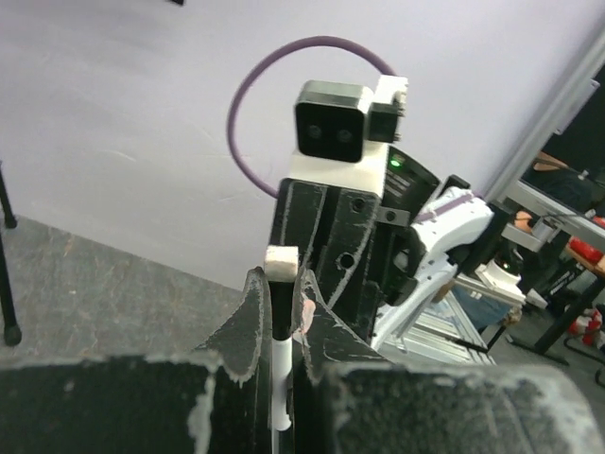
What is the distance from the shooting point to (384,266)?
0.249 meters

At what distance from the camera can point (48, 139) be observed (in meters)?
0.694

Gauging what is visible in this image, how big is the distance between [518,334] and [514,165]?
3079 millimetres

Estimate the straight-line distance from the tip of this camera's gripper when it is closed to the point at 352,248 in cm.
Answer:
7.7

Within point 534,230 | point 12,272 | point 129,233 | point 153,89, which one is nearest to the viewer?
point 12,272

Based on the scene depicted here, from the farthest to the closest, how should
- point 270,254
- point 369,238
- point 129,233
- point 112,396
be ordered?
point 129,233 → point 369,238 → point 270,254 → point 112,396

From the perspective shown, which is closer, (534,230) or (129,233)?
(129,233)

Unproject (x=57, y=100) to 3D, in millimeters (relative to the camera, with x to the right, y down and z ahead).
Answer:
(-413, -212, 669)

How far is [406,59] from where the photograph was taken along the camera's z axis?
680mm

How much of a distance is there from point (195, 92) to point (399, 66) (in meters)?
0.343

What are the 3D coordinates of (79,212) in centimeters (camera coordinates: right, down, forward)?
(-42.0, -2.8, 75.3)

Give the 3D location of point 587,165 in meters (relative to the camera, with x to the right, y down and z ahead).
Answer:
(0.582, -0.127, 0.847)

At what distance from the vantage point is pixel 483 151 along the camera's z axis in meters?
0.758

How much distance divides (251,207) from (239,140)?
5.07 inches

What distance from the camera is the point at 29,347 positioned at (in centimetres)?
50.5

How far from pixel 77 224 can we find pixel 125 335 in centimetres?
28.4

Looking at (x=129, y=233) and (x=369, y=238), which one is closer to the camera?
(x=369, y=238)

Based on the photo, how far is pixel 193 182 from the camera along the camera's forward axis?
2.440 feet

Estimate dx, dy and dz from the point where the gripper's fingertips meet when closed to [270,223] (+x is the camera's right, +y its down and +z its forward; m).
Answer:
(-0.056, -0.025, 0.640)

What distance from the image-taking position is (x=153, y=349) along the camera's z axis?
59.2cm

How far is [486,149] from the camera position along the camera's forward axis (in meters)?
0.757

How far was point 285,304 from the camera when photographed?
0.112 m

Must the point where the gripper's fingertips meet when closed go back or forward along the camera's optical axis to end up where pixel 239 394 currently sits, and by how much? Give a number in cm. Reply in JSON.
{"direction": "back", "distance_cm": 10.8}

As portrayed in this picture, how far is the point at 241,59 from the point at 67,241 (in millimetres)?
437

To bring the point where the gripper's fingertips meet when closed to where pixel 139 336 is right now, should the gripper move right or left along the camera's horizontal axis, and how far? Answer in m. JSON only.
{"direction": "left", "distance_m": 0.238}

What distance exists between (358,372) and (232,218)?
760 millimetres

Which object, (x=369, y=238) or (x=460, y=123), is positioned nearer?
(x=369, y=238)
